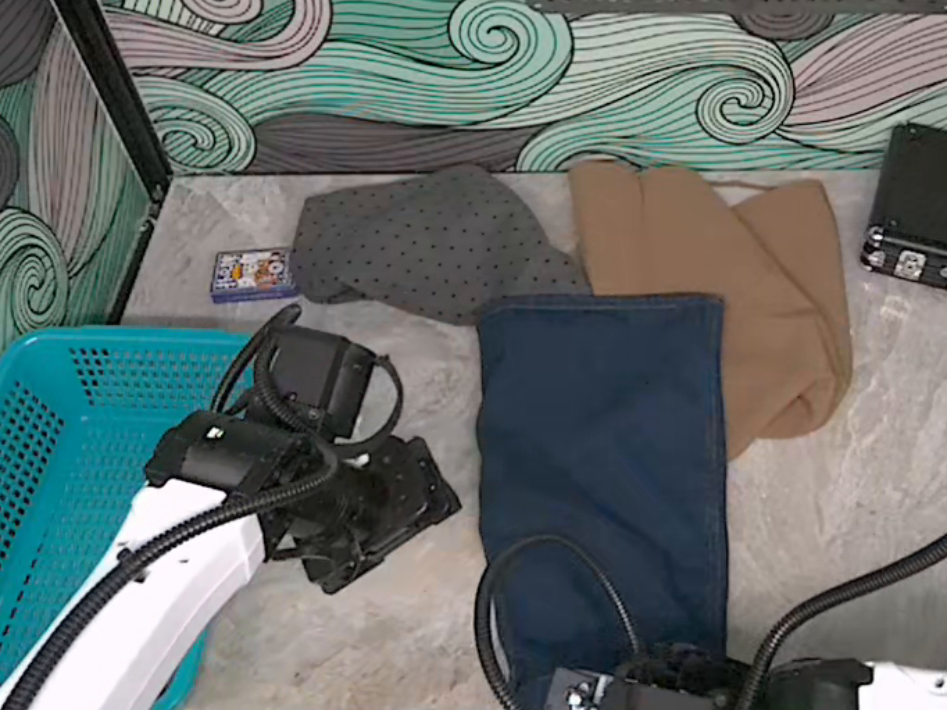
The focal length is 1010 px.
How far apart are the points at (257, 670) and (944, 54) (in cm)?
95.0
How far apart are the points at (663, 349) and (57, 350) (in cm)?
58.7
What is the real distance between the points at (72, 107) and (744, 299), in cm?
75.5
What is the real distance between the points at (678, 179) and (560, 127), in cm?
15.7
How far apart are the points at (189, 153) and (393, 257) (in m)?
0.36
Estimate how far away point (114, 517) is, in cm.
95.2
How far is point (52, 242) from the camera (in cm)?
105.3
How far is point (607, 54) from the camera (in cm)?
115.3
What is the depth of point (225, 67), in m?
1.17
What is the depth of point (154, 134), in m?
1.23
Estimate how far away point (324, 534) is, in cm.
67.1
